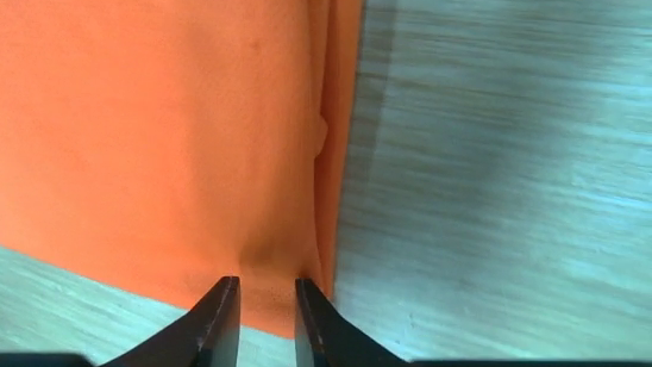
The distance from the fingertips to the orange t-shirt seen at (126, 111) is 2.8 inches.
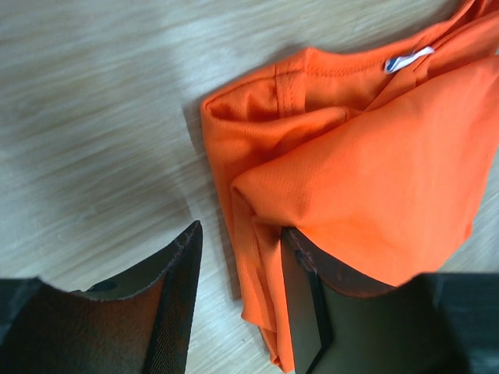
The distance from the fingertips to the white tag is 5.1 inches.
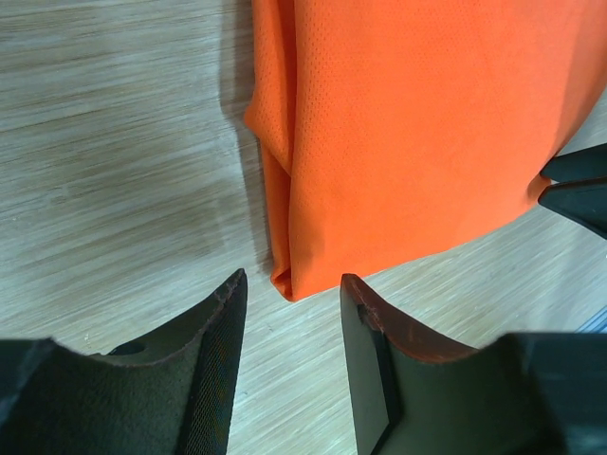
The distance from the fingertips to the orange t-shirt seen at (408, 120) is 3.3 inches.
